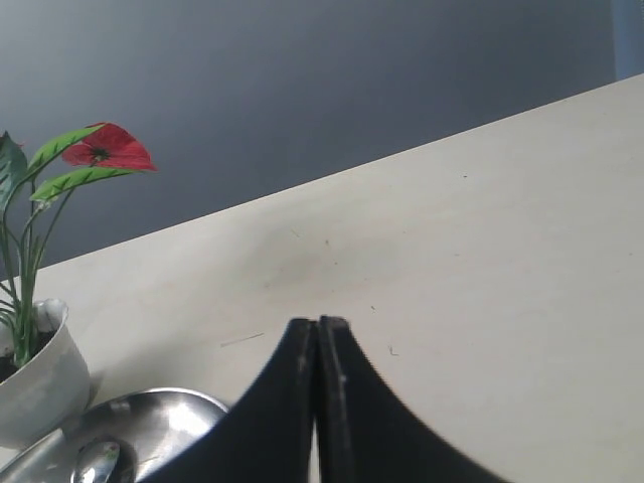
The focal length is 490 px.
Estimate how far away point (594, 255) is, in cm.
39.6
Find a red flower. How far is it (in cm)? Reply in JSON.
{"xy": [111, 146], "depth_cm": 58.3}
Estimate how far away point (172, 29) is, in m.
0.922
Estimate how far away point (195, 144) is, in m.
1.033
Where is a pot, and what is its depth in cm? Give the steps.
Pixel: (47, 391)
Opposite edges: (45, 301), (45, 435)
Size in the image = 435 - 301 = 134 px
True size ~ 11.7 cm
Distance from the camera = focal length * true size / size in the image = 490 * 11.7 / 134 = 42.8 cm
